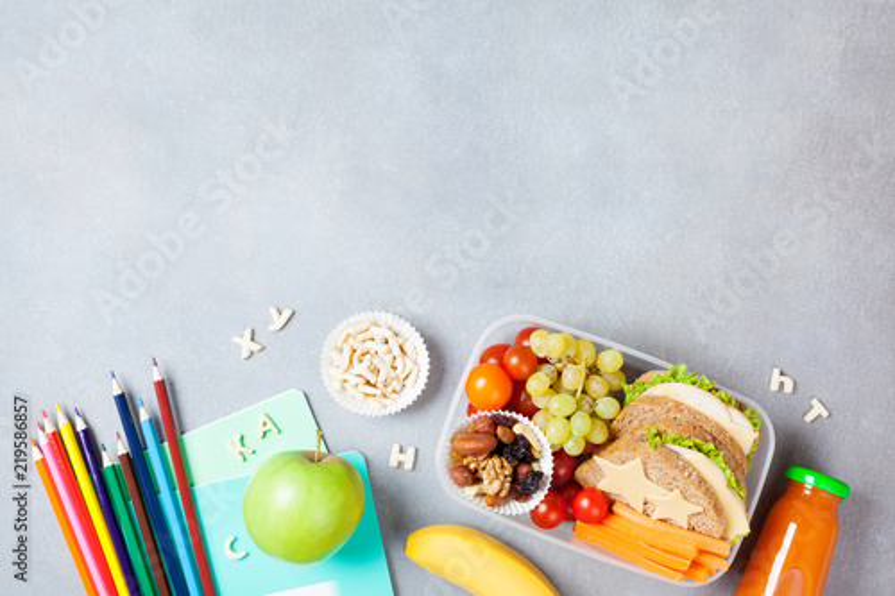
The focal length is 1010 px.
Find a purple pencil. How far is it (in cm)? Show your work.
Position in the image: (104, 500)
Endpoints: (76, 408), (135, 593)
Size in the image = sqrt((135 - 76)^2 + (593 - 408)^2) = 194 px
Actual size: about 12.7 cm
Distance from the camera = focal length * actual size / size in the image = 1010 * 12.7 / 194 = 66.1 cm
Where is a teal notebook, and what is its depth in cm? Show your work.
Position in the image: (285, 575)
Endpoints: (204, 534), (387, 570)
Size in the image = sqrt((387 - 204)^2 + (570 - 534)^2) = 187 px
Actual size: about 12.2 cm
Distance from the camera = focal length * actual size / size in the image = 1010 * 12.2 / 187 = 65.9 cm
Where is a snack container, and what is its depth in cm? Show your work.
Position in the image: (632, 373)
Endpoints: (457, 387), (754, 509)
Size in the image = sqrt((754 - 457)^2 + (509 - 387)^2) = 321 px
Actual size: about 20.6 cm
Distance from the camera = focal length * actual size / size in the image = 1010 * 20.6 / 321 = 64.8 cm
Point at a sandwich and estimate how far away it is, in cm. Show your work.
Position in the image: (679, 453)
Endpoints: (622, 410), (747, 516)
Size in the image = sqrt((747 - 622)^2 + (516 - 410)^2) = 164 px
Actual size: about 9.8 cm
Distance from the camera = focal length * actual size / size in the image = 1010 * 9.8 / 164 = 60.4 cm
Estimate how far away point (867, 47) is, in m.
0.668
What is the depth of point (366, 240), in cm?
67.2
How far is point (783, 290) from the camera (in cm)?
67.1
